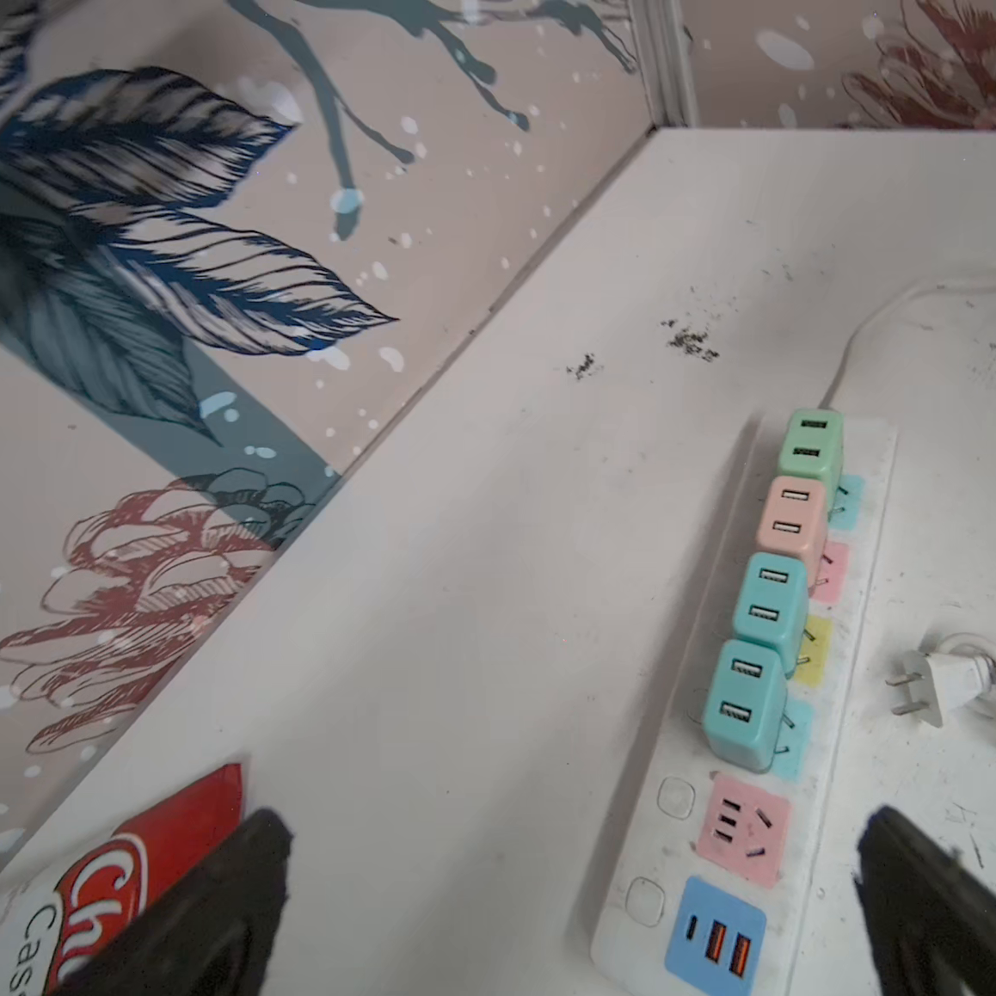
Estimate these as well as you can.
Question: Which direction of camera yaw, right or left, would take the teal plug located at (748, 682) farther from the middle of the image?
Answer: left

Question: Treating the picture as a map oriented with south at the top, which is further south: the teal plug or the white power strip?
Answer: the teal plug

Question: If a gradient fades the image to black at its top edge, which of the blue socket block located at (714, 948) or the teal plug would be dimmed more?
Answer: the teal plug

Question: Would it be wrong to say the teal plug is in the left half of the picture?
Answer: yes

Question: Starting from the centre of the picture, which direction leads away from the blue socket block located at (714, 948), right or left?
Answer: left

